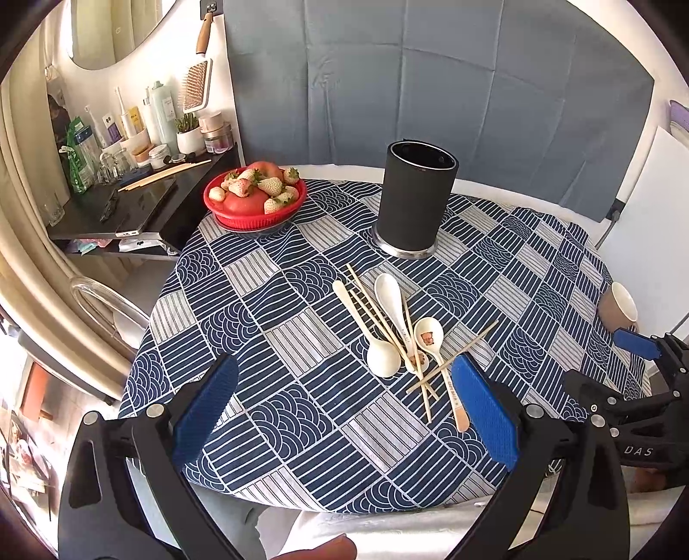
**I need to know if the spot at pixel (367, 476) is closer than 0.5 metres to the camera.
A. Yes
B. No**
A.

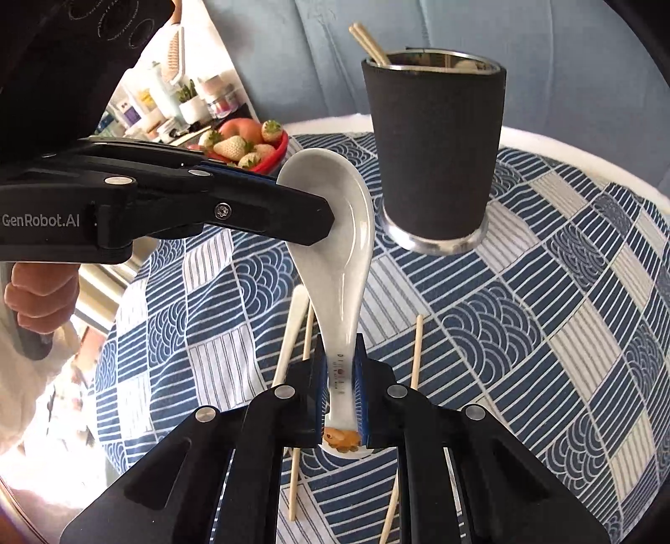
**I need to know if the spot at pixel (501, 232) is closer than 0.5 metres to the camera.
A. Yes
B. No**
A.

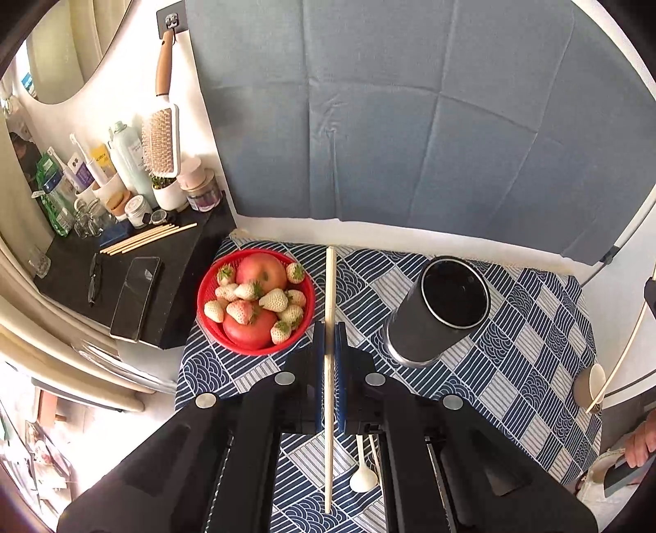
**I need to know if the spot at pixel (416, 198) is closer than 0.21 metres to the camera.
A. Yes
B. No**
B.

